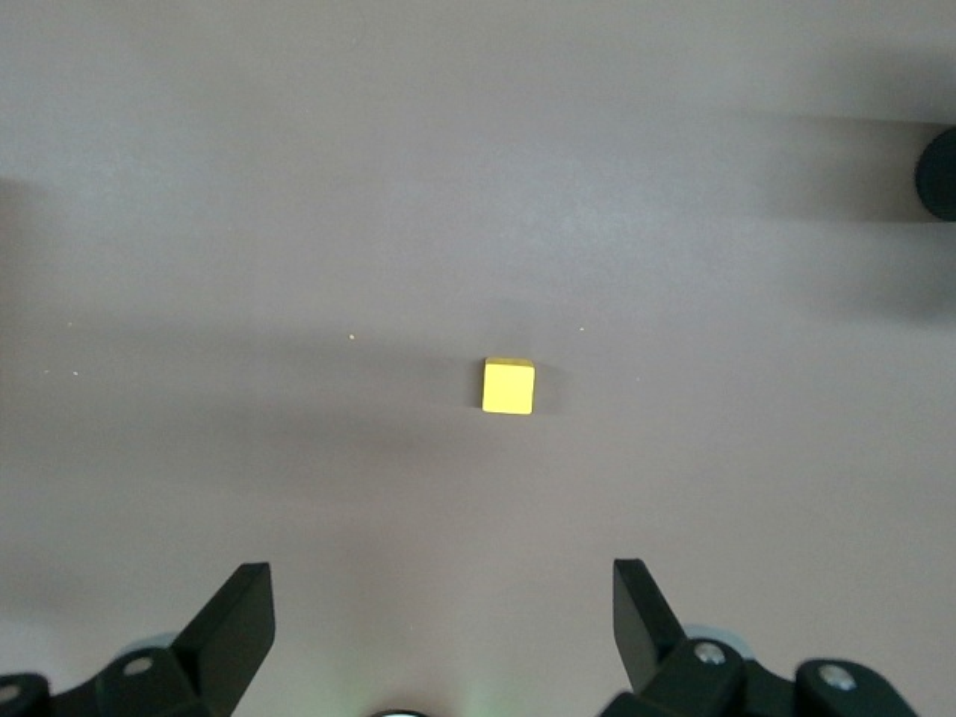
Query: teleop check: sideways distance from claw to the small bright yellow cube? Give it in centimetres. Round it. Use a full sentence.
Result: The TCP must translate sideways to align with the small bright yellow cube, by 4 centimetres to the right.
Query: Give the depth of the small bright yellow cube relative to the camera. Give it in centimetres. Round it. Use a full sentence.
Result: Seen from the camera, the small bright yellow cube lies at a depth of 58 centimetres.
